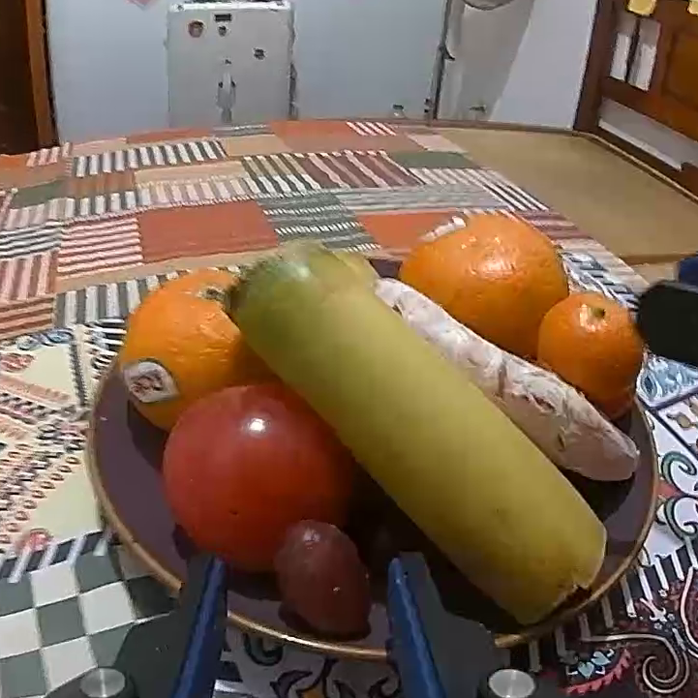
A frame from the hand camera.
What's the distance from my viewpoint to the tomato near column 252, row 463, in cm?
13.8 cm
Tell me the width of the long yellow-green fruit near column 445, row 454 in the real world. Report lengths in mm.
32 mm
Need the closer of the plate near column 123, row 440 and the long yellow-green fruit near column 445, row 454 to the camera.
the long yellow-green fruit
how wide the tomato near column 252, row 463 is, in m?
0.045 m
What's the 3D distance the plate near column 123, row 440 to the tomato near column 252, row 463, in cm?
6.9 cm
